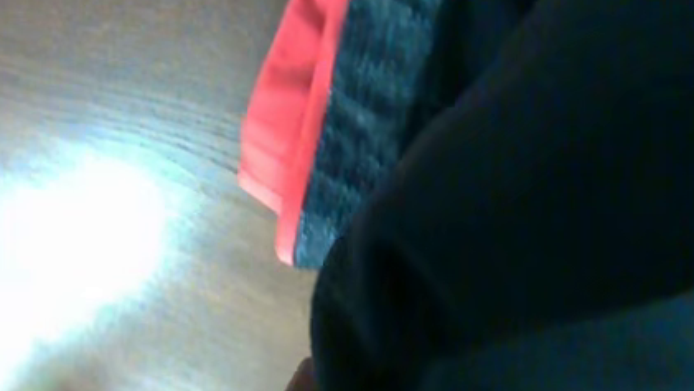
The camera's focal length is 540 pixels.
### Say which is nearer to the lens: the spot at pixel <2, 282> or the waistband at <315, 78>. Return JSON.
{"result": "waistband at <315, 78>"}

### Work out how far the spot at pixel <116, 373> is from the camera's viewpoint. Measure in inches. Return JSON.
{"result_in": 15.0}

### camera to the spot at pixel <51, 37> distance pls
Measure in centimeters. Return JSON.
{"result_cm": 31.6}

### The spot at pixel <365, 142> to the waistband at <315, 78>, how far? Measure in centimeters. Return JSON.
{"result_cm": 3.5}

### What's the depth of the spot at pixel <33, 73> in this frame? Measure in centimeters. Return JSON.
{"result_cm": 32.8}

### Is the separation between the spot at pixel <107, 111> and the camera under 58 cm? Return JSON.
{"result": true}

